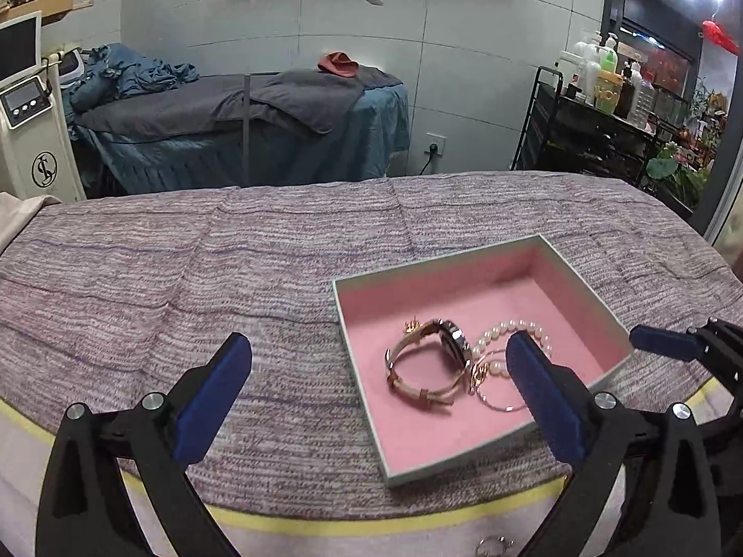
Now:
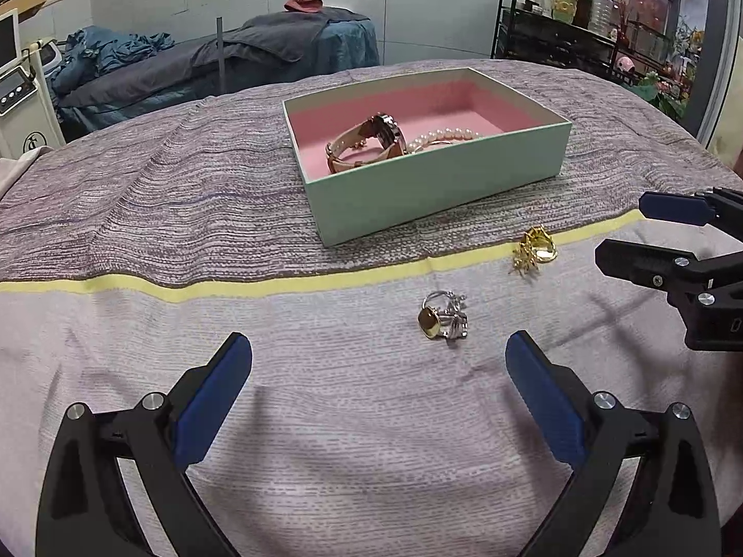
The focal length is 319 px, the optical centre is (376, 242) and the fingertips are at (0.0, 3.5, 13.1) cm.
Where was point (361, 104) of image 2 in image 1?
[420, 282]
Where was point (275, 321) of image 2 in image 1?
out of view
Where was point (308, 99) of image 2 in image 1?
[362, 279]
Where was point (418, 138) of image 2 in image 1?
[481, 338]
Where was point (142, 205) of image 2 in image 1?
[167, 381]
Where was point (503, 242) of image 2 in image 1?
[551, 479]
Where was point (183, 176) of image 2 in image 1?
[211, 346]
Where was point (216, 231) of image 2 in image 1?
[267, 456]
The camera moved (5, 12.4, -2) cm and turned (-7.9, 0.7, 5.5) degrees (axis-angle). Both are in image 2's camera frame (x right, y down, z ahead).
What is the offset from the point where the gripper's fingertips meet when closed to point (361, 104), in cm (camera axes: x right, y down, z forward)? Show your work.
Same point in image 1: (420, 282)
Lens distortion: too large to triangulate
Depth by eye ≈ 28.1 cm
Right of the camera ≈ -1.4 cm
Down from the camera ≈ -13.1 cm
From the fingertips = (right, down, depth) − fingertips = (-1.4, -13.1, 28.1) − (0.0, 3.5, 13.1) = (-1.4, -16.6, 15.0) cm
Between the fingers? no
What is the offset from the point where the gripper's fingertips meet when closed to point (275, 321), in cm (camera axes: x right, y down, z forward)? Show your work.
Same point in image 1: out of view, so can't triangulate
Depth by eye ≈ 15.1 cm
Right of the camera ≈ -5.1 cm
Down from the camera ≈ 4.0 cm
From the fingertips = (right, down, depth) − fingertips = (-5.1, 4.0, 15.1) − (0.0, 3.5, 13.1) = (-5.1, 0.5, 2.0) cm
Between the fingers? no
